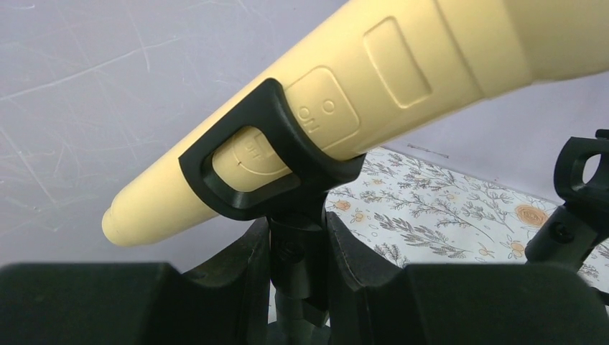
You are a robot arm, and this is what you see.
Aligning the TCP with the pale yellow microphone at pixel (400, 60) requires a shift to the right.
